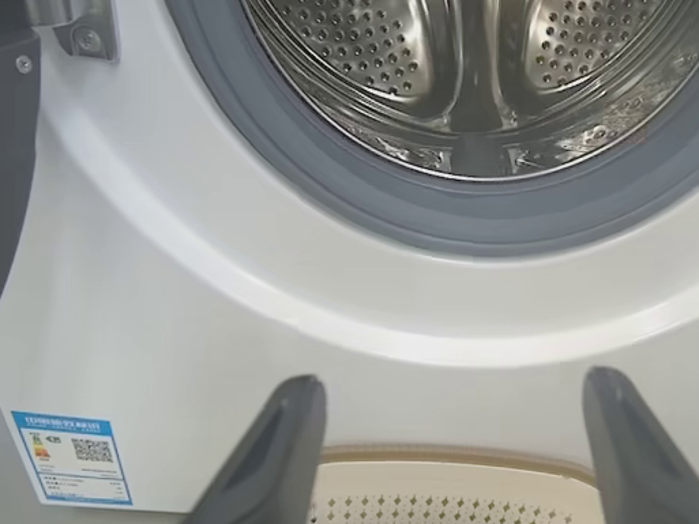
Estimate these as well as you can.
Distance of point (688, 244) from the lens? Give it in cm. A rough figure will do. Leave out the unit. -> 40
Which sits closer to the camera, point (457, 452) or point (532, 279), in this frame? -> point (532, 279)
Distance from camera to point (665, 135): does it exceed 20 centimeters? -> yep
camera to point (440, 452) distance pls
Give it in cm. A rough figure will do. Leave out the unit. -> 50
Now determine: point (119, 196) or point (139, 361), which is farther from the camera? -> point (139, 361)
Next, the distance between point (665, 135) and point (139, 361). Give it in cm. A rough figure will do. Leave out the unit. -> 36
